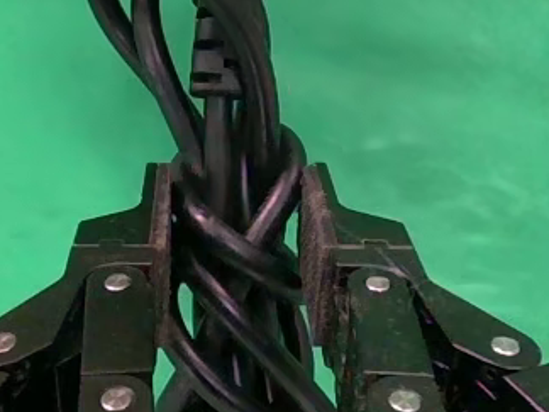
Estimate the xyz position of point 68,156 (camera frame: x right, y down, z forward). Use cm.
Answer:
(-7.1, -1.7, 24.8)

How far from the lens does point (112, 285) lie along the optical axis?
0.383 ft

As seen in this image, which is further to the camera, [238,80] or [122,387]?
[238,80]

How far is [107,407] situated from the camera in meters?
0.093

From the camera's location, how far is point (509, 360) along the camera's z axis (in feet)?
0.370

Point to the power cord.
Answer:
[221,209]

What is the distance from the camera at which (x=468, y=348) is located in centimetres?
11.5

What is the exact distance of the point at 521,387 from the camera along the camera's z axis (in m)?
0.107

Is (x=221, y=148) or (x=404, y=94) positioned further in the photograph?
(x=404, y=94)

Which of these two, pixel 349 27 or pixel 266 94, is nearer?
pixel 266 94

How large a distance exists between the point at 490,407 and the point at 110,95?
173 mm

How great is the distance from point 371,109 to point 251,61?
116mm

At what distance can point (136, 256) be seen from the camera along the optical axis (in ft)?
0.425

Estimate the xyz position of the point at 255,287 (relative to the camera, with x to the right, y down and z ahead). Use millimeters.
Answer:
(-5, 17, 158)

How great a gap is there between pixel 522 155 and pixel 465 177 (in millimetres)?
21

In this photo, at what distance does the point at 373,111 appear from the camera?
26.0 cm

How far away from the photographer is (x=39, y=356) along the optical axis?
10.6 cm

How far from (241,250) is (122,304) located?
4.3 cm
